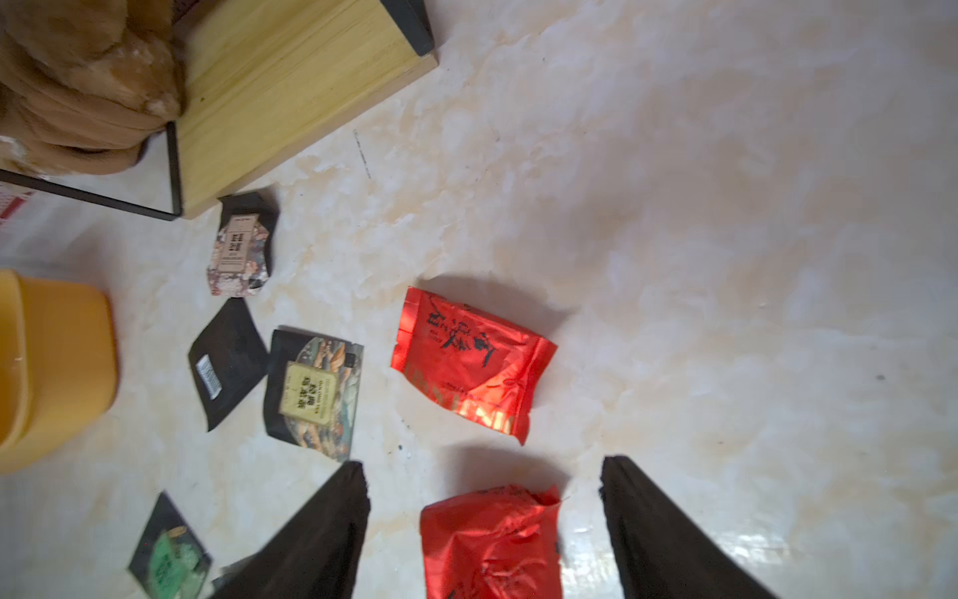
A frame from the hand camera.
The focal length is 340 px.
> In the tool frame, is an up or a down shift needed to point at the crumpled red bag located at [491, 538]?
Down.
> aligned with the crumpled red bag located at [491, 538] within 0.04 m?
No
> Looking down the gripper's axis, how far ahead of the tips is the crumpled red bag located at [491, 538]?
Approx. 0.039 m.
